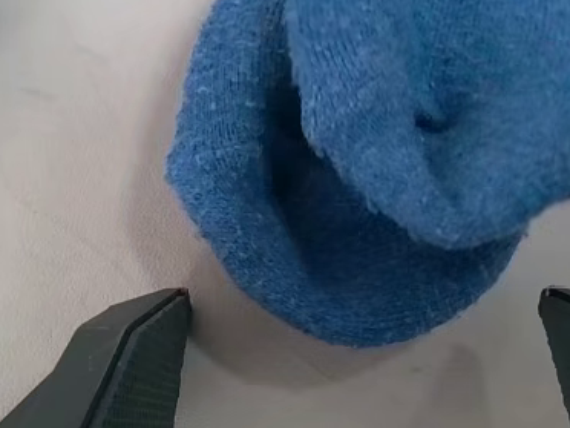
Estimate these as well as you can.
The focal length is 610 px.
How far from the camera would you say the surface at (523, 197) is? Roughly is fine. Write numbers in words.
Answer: Three inches
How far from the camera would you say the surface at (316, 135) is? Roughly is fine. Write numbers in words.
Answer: Three inches
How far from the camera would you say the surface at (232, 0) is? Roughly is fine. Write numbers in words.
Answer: Four inches
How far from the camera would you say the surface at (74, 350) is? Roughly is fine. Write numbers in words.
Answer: Three inches
